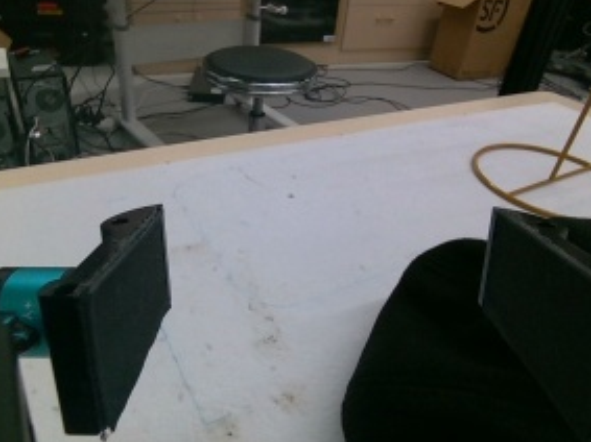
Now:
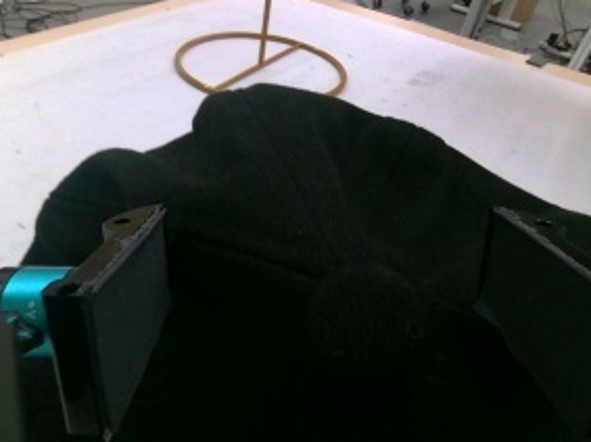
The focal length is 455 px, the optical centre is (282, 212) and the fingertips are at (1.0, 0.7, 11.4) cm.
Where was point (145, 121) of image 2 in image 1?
[447, 209]
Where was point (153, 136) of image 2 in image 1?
[454, 223]
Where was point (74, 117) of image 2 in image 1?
[393, 194]
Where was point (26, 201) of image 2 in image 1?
[365, 250]
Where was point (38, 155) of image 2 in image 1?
[370, 218]
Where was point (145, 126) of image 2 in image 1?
[447, 213]
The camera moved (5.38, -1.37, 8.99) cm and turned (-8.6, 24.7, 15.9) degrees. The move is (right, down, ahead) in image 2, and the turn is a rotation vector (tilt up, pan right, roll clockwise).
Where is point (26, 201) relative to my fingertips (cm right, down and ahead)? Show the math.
Same point in image 1: (365, 250)
Lens distortion: small
Without the rotation = (365, 250) rotated by (8.6, -24.7, -15.9) degrees = (165, 185)
Disparity in x = 165 - 26 = 139 px
Pixels from centre = 165 - 282 = -117 px
Depth = (focal length * move right - pixels from centre * move ahead) / disparity = (455 * 5.38 - (-117) * 8.99) / 139 = (2447.9 - (-1051.83)) / 139 = 3499.73 / 139 = 25.2 cm
Right of the camera = (x - centre x) * depth / focal length = (26 - 282) * 25.2 / 455 = -14.2 cm
Down from the camera = (y - centre y) * depth / focal length = (201 - 212) * 25.2 / 455 = -0.6 cm
From the fingertips = (right, down, depth) - fingertips = (-14.2, -0.6, 25.2) - (1.0, 0.7, 11.4) = (-15.2, -1.3, 13.8) cm
Between the fingers? no
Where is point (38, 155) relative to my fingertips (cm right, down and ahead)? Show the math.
Same point in image 1: (370, 218)
Lens distortion: small
Without the rotation = (370, 218) rotated by (8.6, -24.7, -15.9) degrees = (161, 152)
Disparity in x = 161 - 38 = 123 px
Pixels from centre = 161 - 282 = -121 px
Depth = (focal length * move right - pixels from centre * move ahead) / disparity = (455 * 5.38 - (-121) * 8.99) / 123 = (2447.9 - (-1087.79)) / 123 = 3535.69 / 123 = 28.7 cm
Right of the camera = (x - centre x) * depth / focal length = (38 - 282) * 28.7 / 455 = -15.4 cm
Down from the camera = (y - centre y) * depth / focal length = (155 - 212) * 28.7 / 455 = -3.6 cm
From the fingertips = (right, down, depth) - fingertips = (-15.4, -3.6, 28.7) - (1.0, 0.7, 11.4) = (-16.4, -4.3, 17.3) cm
Between the fingers? no
